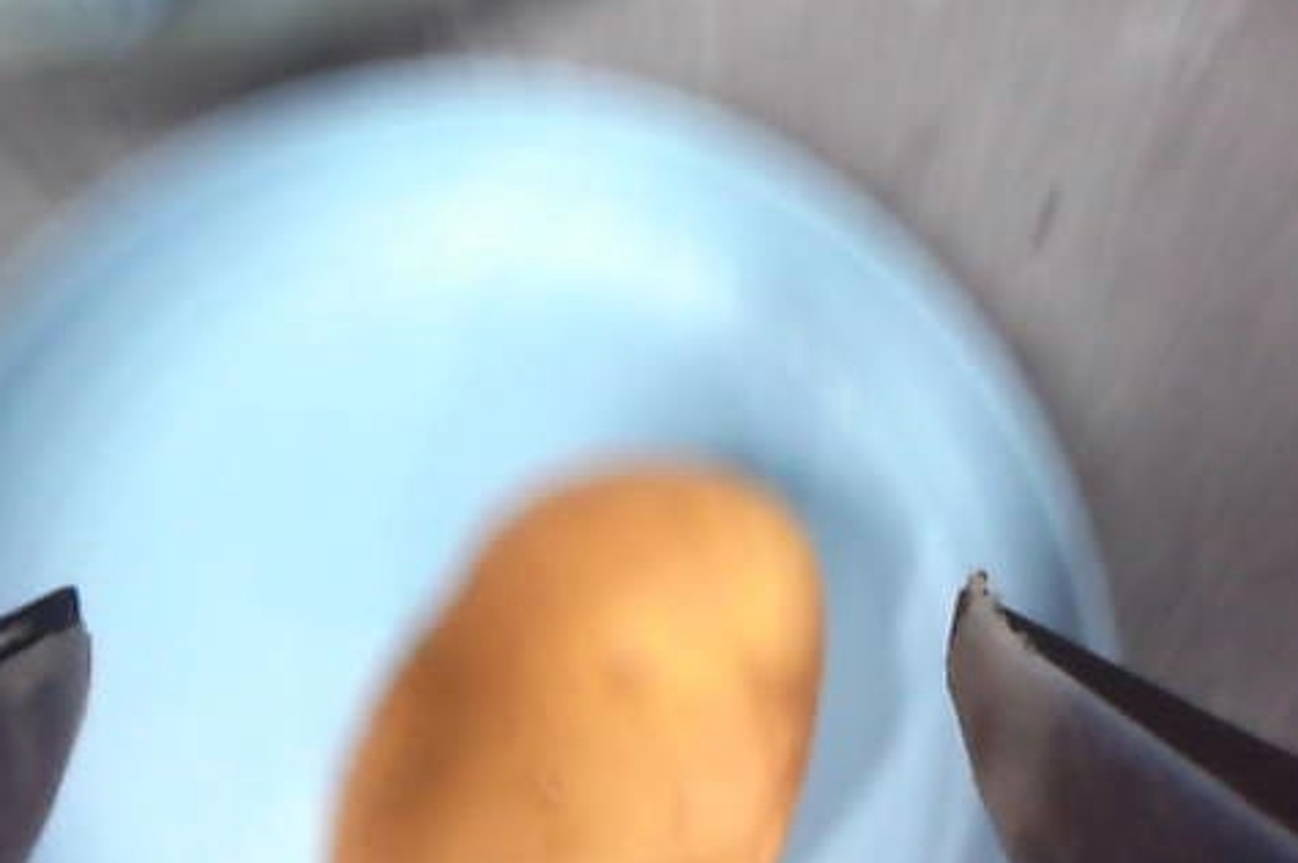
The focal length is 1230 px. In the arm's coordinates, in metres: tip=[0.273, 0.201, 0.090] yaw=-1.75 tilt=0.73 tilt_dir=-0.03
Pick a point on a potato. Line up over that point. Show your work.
Potato: pixel (577, 768)
Going straight down, the gripper lands at: (544, 649)
Gap right in the picture ~ 0.004 m
Gap up in the picture ~ -0.015 m
Picture right, in the arm's axes = (cos(yaw), sin(yaw)) = (cos(-1.75), sin(-1.75)) = (-0.178, -0.984)
Picture up, in the arm's axes = (-sin(yaw), cos(yaw)) = (0.984, -0.178)
Move = gap right * picture right + gap up * picture up = 0.004 * (-0.178, -0.984) + (-0.015) * (0.984, -0.178) = (-0.015, -0.001) m
Goal = tip + move = (0.273, 0.201) + (-0.015, -0.001) = (0.258, 0.200) m
Distance to move = sqrt((-0.015)**2 + (-0.001)**2) = 0.015 m
Already lined up (within 0.02 m)? 0.015 < 0.02, so yes
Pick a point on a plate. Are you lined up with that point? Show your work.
Plate: pixel (389, 299)
Going straight down, the gripper lands at: (544, 649)
Gap right in the picture ~ -0.034 m
Gap up in the picture ~ 0.070 m
Picture right, in the arm's axes = (cos(yaw), sin(yaw)) = (cos(-1.75), sin(-1.75)) = (-0.178, -0.984)
Picture up, in the arm's axes = (-sin(yaw), cos(yaw)) = (0.984, -0.178)
Move = gap right * picture right + gap up * picture up = -0.034 * (-0.178, -0.984) + 0.070 * (0.984, -0.178) = (0.075, 0.021) m
Goal = tip + move = (0.273, 0.201) + (0.075, 0.021) = (0.348, 0.222) m
Distance to move = sqrt(0.075**2 + 0.021**2) = 0.078 m
Lined up (within 0.02 m)? 0.078 >= 0.02, so no
